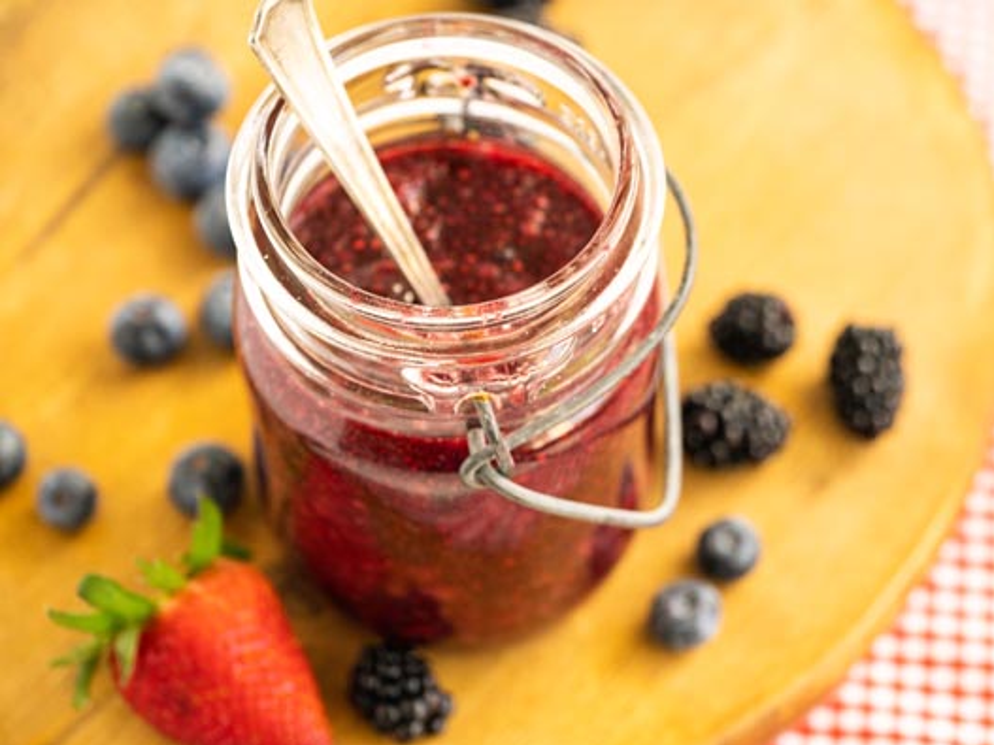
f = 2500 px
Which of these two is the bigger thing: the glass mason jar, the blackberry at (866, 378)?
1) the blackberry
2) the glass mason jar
2
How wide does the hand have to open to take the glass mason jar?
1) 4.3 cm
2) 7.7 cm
2
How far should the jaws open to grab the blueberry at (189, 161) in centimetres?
1.6 cm
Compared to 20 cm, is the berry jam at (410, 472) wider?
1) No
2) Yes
1
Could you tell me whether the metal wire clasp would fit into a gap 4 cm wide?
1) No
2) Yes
1
